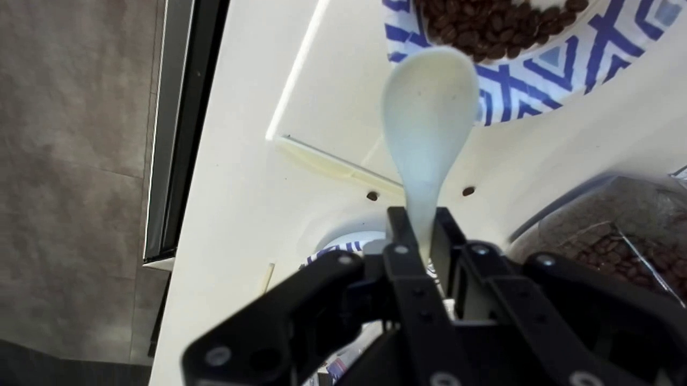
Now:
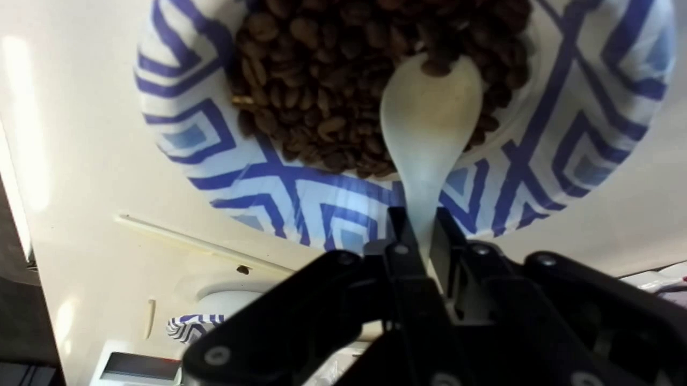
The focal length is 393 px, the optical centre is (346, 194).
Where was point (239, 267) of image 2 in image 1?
[368, 193]
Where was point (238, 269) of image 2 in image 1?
[368, 196]
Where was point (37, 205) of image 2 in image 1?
[214, 135]
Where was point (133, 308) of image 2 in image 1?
[248, 281]
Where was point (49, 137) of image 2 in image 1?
[255, 44]
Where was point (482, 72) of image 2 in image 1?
out of view
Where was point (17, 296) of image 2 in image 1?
[64, 373]
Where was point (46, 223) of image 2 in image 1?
[213, 160]
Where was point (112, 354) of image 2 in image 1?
hidden
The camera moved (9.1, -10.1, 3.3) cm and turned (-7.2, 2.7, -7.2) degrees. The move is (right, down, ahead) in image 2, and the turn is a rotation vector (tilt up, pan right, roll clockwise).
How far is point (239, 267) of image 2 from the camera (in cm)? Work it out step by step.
In image 1: (368, 193)
Lens distortion: small
Without the rotation = (368, 193) rotated by (7.2, -2.7, 7.2) degrees = (353, 145)
Disparity in y = 145 − 267 = -122 px
Pixels from centre = 145 − 194 = -49 px
Depth = (focal length × move down − pixels from centre × move ahead) / disparity = (393 × (-10.1) − (-49) × 3.3) / (-122) = (-3969.3 − (-161.7)) / (-122) = -3807.6 / (-122) = 31.2 cm
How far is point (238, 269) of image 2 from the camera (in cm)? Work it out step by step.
In image 1: (368, 196)
Lens distortion: small
Without the rotation = (368, 196) rotated by (7.2, -2.7, 7.2) degrees = (352, 148)
Disparity in y = 148 − 269 = -121 px
Pixels from centre = 148 − 194 = -46 px
Depth = (focal length × move down − pixels from centre × move ahead) / disparity = (393 × (-10.1) − (-46) × 3.3) / (-121) = (-3969.3 − (-151.8)) / (-121) = -3817.5 / (-121) = 31.5 cm
